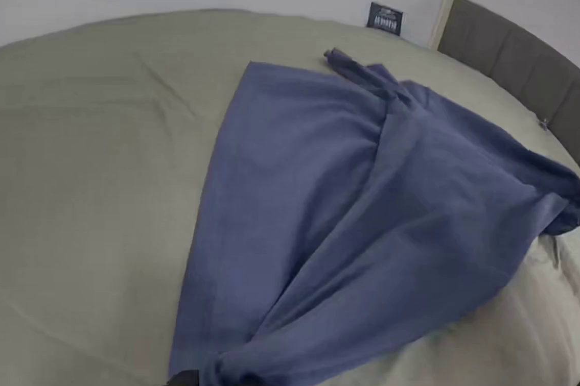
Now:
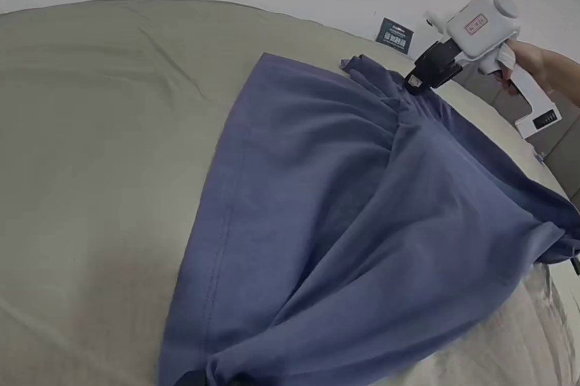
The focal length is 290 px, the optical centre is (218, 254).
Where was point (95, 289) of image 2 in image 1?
[112, 305]
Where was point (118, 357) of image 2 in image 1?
[135, 361]
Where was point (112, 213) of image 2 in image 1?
[121, 238]
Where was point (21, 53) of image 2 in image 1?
[21, 90]
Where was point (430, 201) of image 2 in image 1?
[420, 190]
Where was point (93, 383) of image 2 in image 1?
[116, 384]
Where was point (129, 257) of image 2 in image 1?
[138, 275]
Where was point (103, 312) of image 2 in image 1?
[121, 324]
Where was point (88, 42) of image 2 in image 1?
[83, 72]
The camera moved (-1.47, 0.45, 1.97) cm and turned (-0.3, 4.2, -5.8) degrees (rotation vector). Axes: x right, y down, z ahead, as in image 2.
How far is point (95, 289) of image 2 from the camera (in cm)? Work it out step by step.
In image 1: (112, 305)
Lens distortion: too large to triangulate
Depth ~ 12.9 cm
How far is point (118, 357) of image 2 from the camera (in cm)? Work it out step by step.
In image 1: (135, 361)
Lens distortion: too large to triangulate
Depth ~ 11.4 cm
